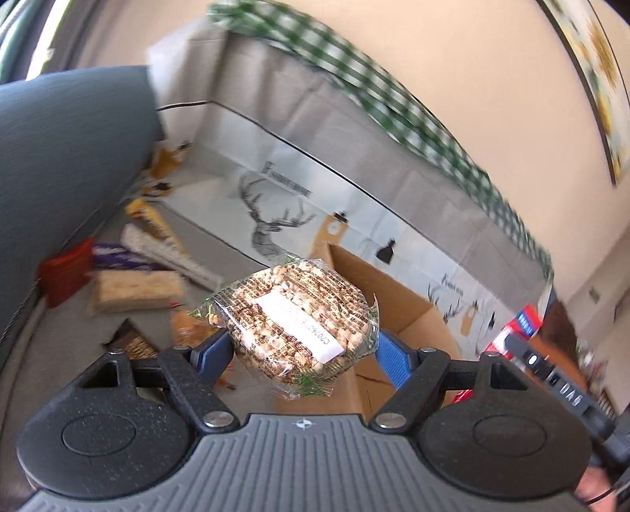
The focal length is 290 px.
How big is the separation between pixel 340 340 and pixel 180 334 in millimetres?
200

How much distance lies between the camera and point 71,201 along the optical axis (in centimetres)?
21.2

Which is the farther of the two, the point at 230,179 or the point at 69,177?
the point at 230,179

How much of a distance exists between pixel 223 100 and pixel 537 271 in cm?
136.2

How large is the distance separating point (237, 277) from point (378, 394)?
0.290m

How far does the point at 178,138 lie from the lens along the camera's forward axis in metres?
0.443

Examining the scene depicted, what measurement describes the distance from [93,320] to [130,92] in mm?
318

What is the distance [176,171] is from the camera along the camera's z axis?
0.526 m

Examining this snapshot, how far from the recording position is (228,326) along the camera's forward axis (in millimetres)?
131

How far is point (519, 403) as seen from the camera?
0.180 feet

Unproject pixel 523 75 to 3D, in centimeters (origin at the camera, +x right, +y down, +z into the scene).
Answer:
(78.8, -68.1, 66.7)

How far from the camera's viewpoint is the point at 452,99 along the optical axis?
2.303ft

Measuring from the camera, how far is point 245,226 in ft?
1.893

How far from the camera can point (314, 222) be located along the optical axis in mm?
685

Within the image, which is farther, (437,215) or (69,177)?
(437,215)

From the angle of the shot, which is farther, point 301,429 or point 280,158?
point 280,158

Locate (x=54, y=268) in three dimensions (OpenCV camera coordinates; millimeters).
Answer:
(-243, 4, 206)
